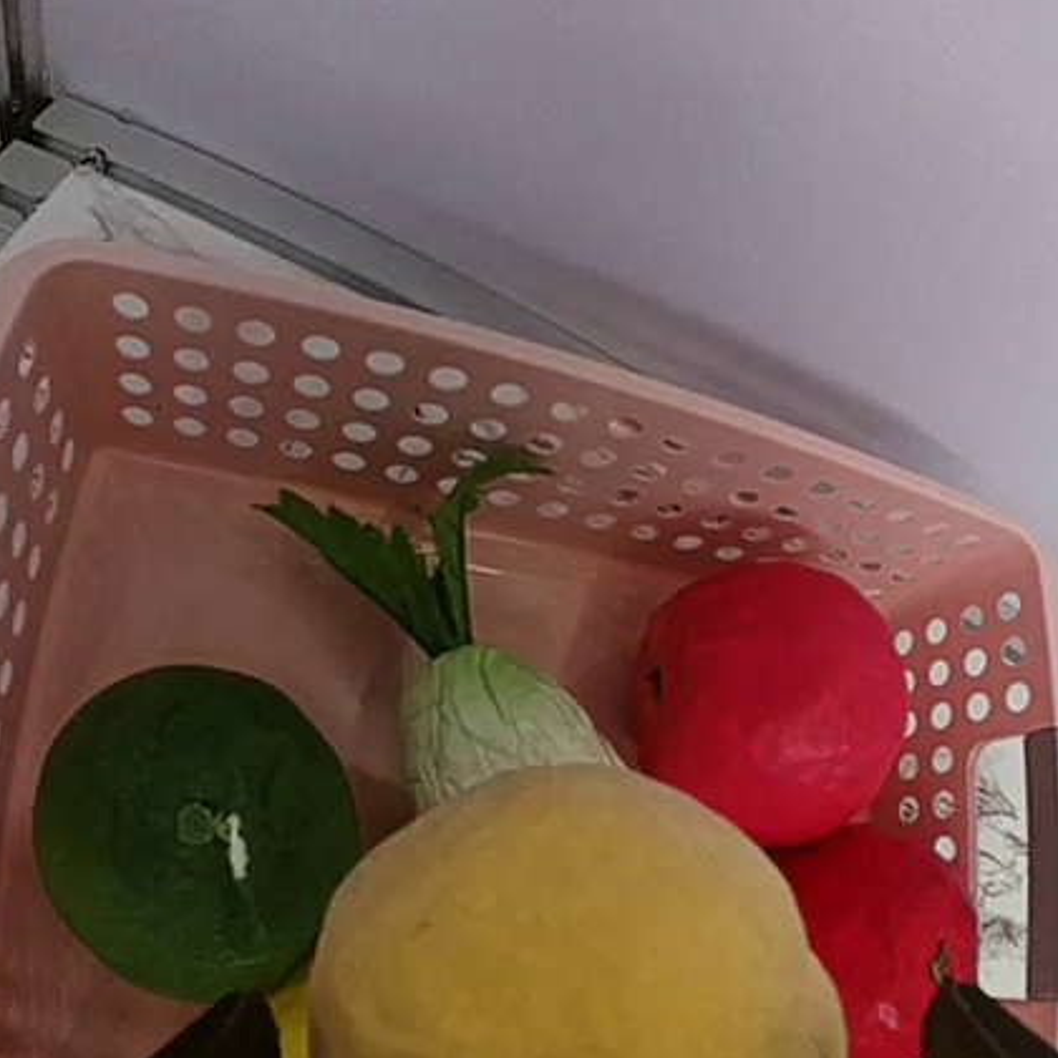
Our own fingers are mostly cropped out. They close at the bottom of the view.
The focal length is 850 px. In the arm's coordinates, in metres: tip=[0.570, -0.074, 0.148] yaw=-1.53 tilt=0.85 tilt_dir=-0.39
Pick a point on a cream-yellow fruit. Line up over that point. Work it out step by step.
Cream-yellow fruit: pixel (568, 973)
Where the gripper would land: (601, 1044)
Gap right in the picture ≈ -0.009 m
Gap up in the picture ≈ 0.010 m
Picture right, in the arm's axes = (cos(yaw), sin(yaw)) = (cos(-1.53), sin(-1.53)) = (0.041, -0.999)
Picture up, in the arm's axes = (-sin(yaw), cos(yaw)) = (0.999, 0.041)
Move = gap right * picture right + gap up * picture up = -0.009 * (0.041, -0.999) + 0.010 * (0.999, 0.041) = (0.010, 0.009) m
Goal = tip + move = (0.570, -0.074) + (0.010, 0.009) = (0.580, -0.065) m
Length of the move = sqrt(0.010^2 + 0.009^2) = 0.013 m
Lined up to begin with (within 0.02 m)? 0.013 < 0.02, so yes
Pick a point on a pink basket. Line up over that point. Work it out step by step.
Pink basket: pixel (132, 394)
Where the gripper would land: (601, 1044)
Gap right in the picture ≈ -0.083 m
Gap up in the picture ≈ 0.133 m
Picture right, in the arm's axes = (cos(yaw), sin(yaw)) = (cos(-1.53), sin(-1.53)) = (0.041, -0.999)
Picture up, in the arm's axes = (-sin(yaw), cos(yaw)) = (0.999, 0.041)
Move = gap right * picture right + gap up * picture up = -0.083 * (0.041, -0.999) + 0.133 * (0.999, 0.041) = (0.129, 0.088) m
Goal = tip + move = (0.570, -0.074) + (0.129, 0.088) = (0.699, 0.014) m
Length of the move = sqrt(0.129^2 + 0.088^2) = 0.156 m
Lined up to begin with (within 0.02 m)? 0.156 >= 0.02, so no
